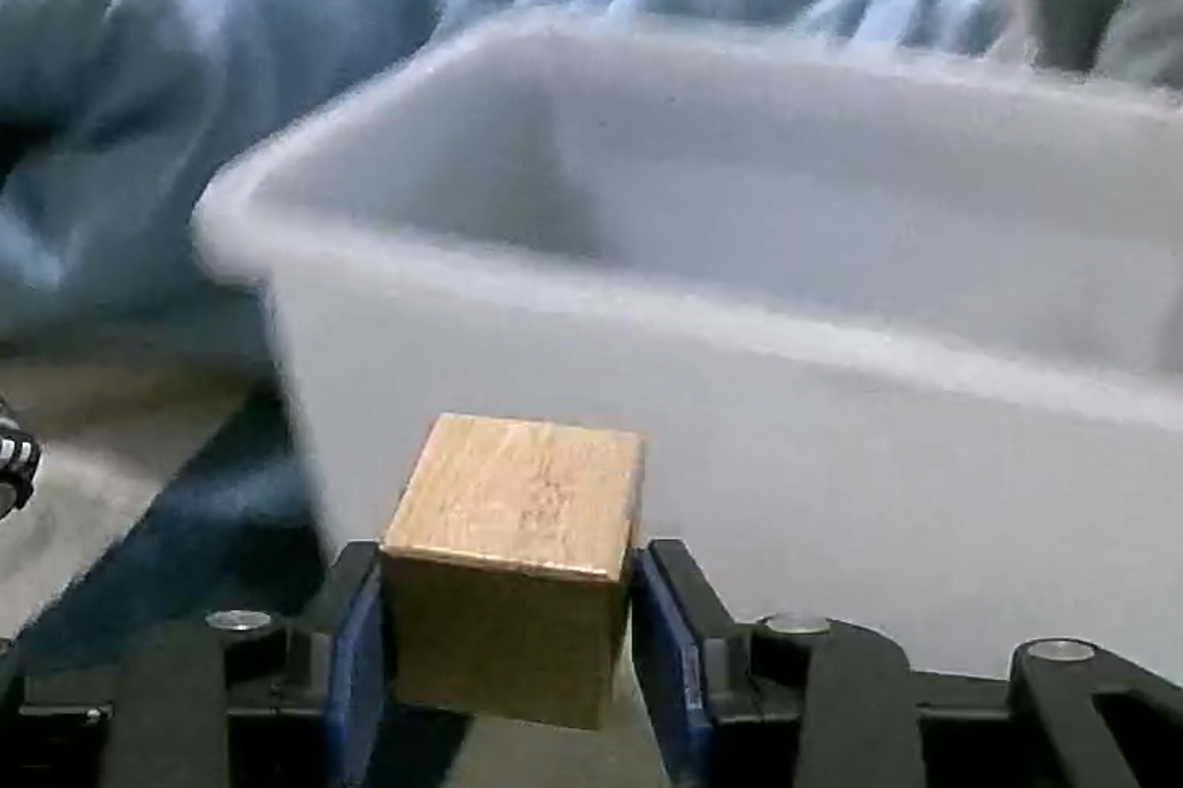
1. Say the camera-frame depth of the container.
approximately 24.0 centimeters
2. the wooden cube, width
approximately 2.6 centimeters
